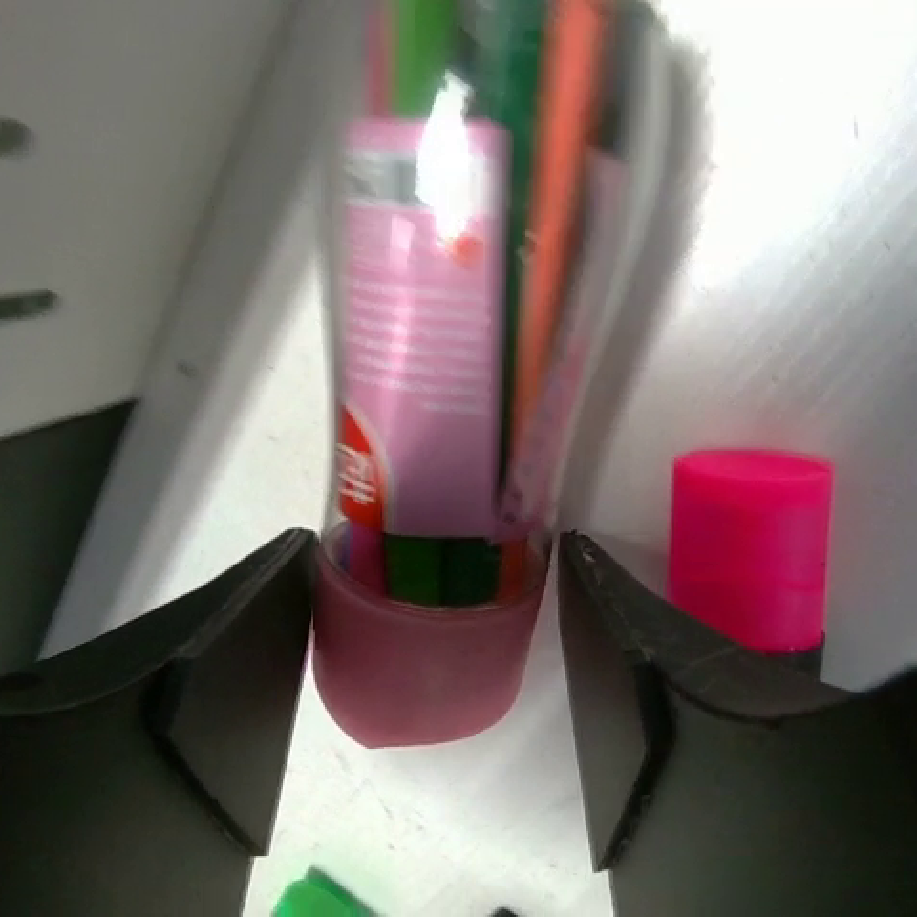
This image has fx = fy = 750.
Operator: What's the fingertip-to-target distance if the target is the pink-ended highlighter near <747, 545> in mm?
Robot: 59 millimeters.
